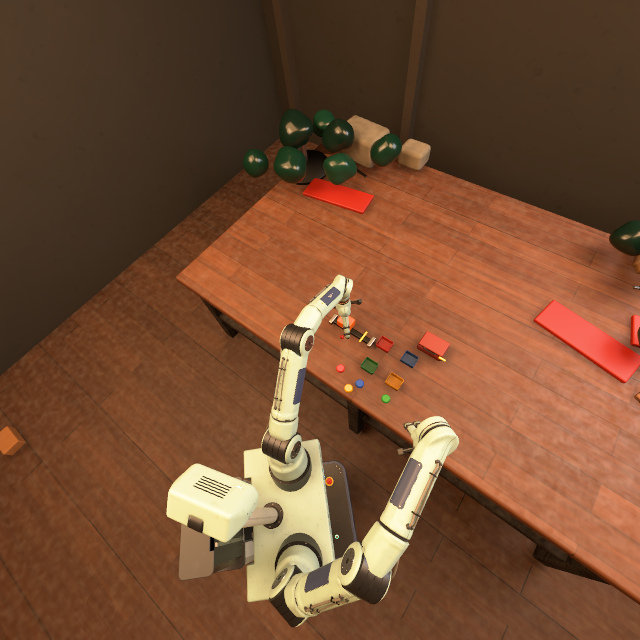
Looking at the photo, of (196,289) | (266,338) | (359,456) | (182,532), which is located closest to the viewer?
(182,532)

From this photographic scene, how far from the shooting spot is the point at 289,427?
120.9cm

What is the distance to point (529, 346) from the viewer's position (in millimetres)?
1673

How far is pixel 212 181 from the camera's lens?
3520mm

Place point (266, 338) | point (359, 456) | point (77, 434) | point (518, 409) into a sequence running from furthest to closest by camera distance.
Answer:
1. point (77, 434)
2. point (359, 456)
3. point (266, 338)
4. point (518, 409)

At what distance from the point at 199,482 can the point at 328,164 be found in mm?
1854

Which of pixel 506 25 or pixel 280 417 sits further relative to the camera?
pixel 506 25

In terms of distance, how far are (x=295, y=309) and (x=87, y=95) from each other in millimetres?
2095

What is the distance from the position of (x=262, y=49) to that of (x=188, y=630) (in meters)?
4.458

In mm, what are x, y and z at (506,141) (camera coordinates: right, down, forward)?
(1415, -1354, 2606)

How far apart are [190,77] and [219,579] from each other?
3623 millimetres

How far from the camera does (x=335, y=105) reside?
331.7 centimetres

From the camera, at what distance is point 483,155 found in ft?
9.163

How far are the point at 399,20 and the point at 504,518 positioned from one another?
323.1 cm

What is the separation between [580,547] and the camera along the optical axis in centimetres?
128.1

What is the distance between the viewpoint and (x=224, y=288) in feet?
6.593

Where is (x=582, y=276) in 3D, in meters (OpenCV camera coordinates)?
(1.401, -0.232, 1.834)

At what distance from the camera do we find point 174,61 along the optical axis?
2.658 meters

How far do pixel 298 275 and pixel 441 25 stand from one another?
1990 millimetres

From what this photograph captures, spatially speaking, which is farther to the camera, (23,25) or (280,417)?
(23,25)

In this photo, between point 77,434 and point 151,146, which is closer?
point 77,434

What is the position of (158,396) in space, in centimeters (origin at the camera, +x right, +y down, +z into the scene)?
(-121.1, 57.4, 257.6)

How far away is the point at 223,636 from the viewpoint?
1869 millimetres
